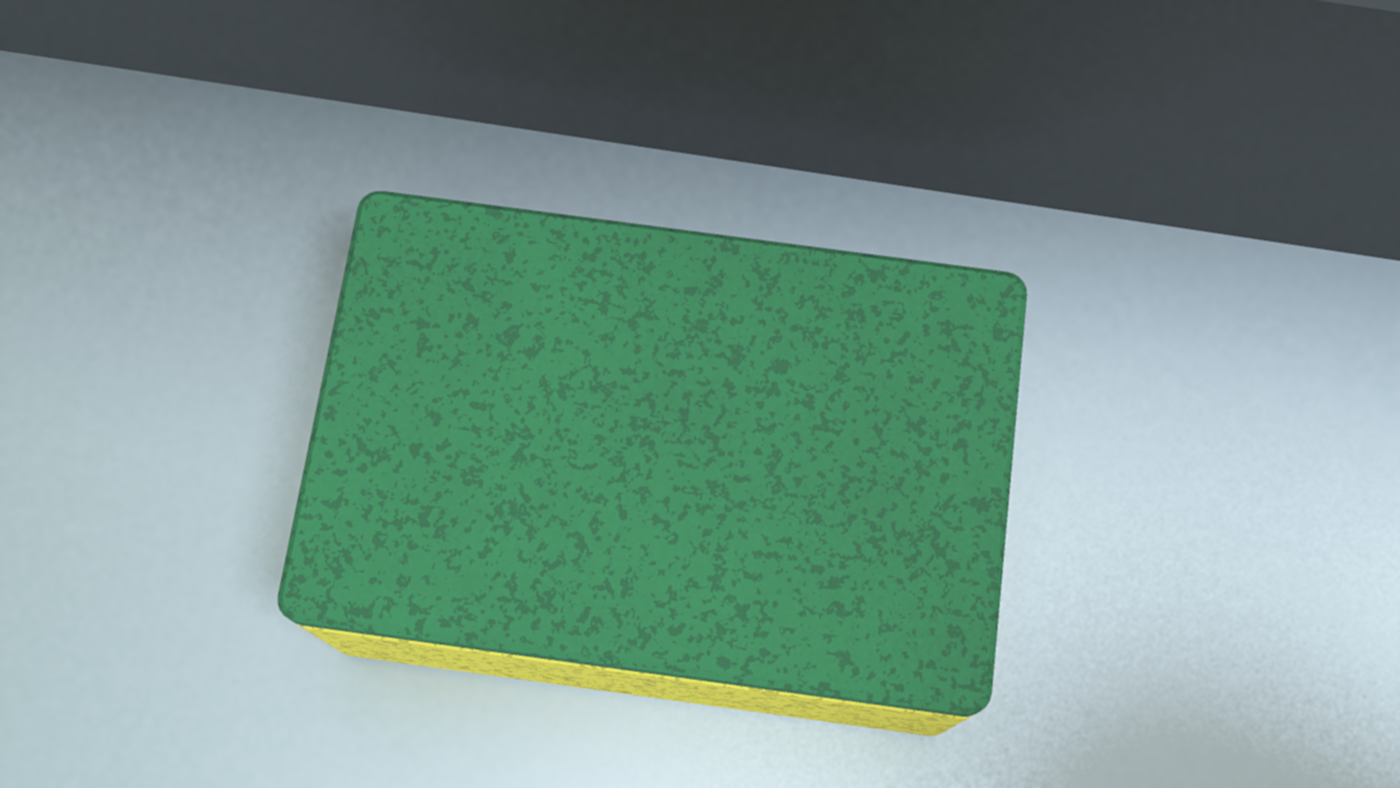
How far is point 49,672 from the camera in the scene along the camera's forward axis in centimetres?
26.0

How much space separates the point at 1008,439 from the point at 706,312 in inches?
1.77

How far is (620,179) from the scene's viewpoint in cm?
28.3

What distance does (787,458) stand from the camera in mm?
229

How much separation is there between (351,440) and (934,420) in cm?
7.9

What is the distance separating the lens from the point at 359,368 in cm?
23.3

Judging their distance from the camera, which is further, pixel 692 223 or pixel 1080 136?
pixel 692 223

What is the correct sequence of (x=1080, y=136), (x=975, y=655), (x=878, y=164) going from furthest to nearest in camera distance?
(x=878, y=164)
(x=1080, y=136)
(x=975, y=655)

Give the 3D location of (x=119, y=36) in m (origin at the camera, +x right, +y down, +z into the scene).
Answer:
(-0.094, -0.058, 0.276)

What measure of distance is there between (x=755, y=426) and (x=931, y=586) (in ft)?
0.105

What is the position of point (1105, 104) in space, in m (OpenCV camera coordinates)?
(0.058, -0.042, 0.244)

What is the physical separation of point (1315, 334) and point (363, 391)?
6.03 inches

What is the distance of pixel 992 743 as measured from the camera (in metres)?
0.258

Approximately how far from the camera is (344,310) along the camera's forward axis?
23.5cm

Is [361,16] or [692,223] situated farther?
[692,223]

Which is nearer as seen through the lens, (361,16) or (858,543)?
(858,543)

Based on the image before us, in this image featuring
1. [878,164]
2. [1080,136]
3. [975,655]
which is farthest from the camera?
[878,164]

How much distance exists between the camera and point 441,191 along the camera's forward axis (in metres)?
0.282

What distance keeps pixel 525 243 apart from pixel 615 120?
4.6cm

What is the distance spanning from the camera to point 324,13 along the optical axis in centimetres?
25.6

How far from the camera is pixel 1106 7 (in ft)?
0.717

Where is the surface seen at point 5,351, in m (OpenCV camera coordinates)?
(-0.112, -0.007, 0.274)

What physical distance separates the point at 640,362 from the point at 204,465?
0.081m
